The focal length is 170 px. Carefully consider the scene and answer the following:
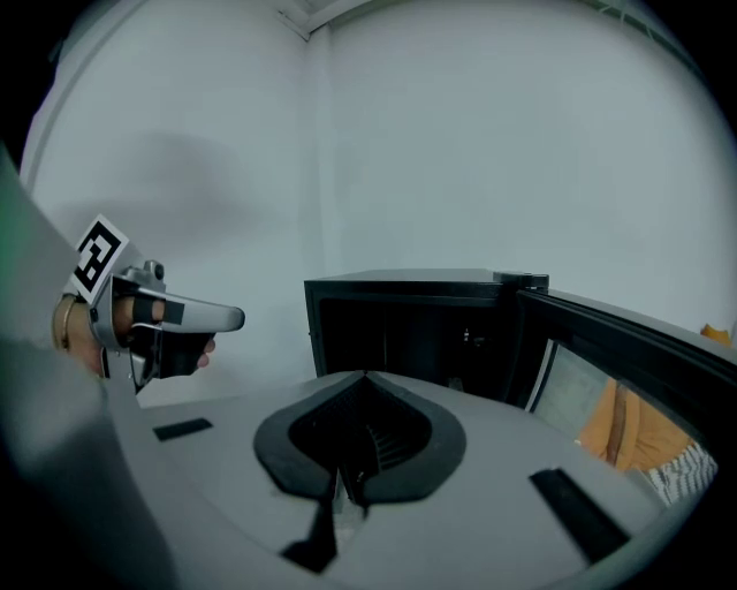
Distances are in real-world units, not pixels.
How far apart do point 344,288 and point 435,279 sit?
14.9 cm

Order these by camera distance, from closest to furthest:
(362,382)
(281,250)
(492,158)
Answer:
(362,382) < (492,158) < (281,250)

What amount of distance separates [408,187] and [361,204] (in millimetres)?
188

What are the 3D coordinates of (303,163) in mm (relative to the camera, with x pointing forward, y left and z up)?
(641, 281, 544)

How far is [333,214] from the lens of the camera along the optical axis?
2.218 ft

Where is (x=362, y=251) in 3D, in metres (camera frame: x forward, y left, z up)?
(0.660, 0.021, 0.136)

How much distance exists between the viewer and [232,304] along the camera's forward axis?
18.87 inches

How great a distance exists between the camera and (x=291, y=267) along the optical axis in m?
0.701

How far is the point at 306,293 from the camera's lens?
0.336 metres

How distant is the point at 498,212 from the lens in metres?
0.429

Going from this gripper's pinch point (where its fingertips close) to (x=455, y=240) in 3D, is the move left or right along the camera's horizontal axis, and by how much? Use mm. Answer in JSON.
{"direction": "right", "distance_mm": 286}

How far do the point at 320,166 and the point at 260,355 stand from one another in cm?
77.7

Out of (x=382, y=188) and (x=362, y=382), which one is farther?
(x=382, y=188)

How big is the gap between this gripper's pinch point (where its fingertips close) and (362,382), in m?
0.011

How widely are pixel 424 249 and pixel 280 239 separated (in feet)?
1.806

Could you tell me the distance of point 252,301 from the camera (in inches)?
21.53

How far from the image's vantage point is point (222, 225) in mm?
437

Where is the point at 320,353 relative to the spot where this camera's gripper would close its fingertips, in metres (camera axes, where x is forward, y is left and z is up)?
(0.240, 0.092, -0.087)

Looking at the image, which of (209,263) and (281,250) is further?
(281,250)

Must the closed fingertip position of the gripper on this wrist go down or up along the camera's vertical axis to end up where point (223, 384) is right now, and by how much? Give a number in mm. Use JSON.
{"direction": "down", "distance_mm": 268}

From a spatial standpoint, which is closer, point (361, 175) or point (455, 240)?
point (455, 240)

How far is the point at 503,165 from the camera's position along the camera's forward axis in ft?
1.266

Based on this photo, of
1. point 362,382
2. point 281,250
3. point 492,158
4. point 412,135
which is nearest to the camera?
point 362,382

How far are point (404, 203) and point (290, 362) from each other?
78.4 centimetres

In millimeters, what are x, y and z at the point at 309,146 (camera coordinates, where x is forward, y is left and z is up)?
(617, 256, 615)

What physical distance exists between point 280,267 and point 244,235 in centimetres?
18.6

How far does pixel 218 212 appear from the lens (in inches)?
16.48
